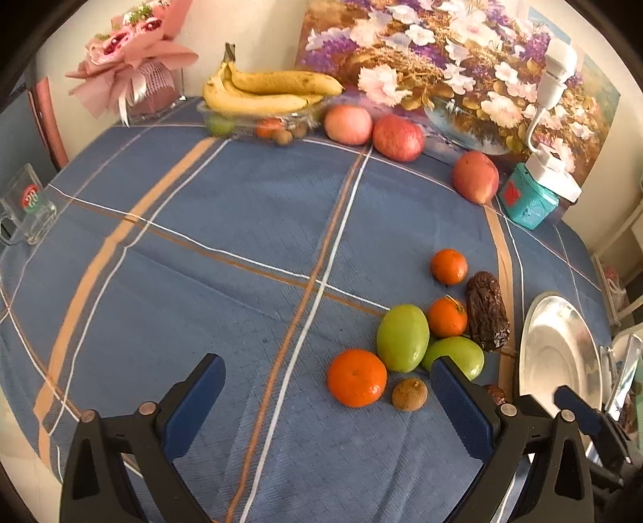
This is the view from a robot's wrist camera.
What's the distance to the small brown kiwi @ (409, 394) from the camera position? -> 15.1 cm
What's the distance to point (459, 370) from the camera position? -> 8.6 cm
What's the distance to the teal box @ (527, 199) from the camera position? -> 27.1 cm
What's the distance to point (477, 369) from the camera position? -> 15.6 cm
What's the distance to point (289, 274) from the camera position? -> 20.6 cm
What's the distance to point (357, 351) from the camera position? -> 15.9 cm
